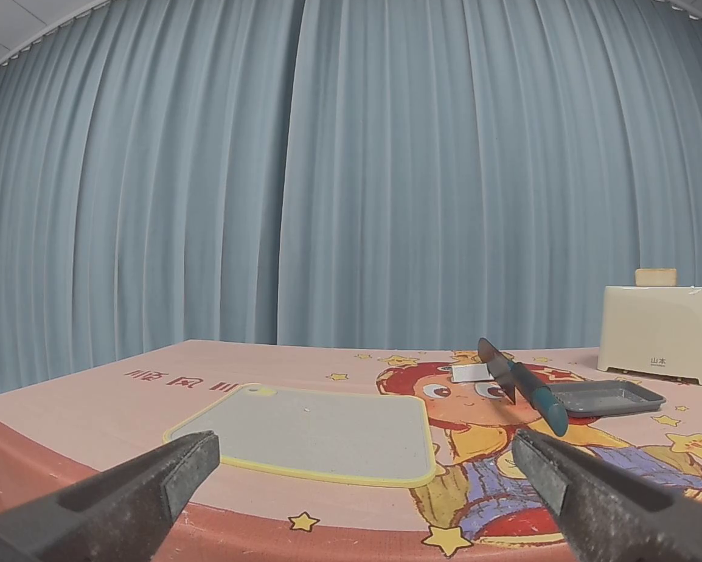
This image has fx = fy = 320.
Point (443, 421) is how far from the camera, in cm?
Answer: Approximately 33.7 centimetres.
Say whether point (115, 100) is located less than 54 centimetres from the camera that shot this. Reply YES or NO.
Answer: NO.
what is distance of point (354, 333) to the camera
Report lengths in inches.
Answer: Approximately 49.8 inches.
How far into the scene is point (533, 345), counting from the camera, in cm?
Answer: Approximately 116.5 centimetres.
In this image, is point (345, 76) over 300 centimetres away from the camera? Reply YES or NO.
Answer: NO.
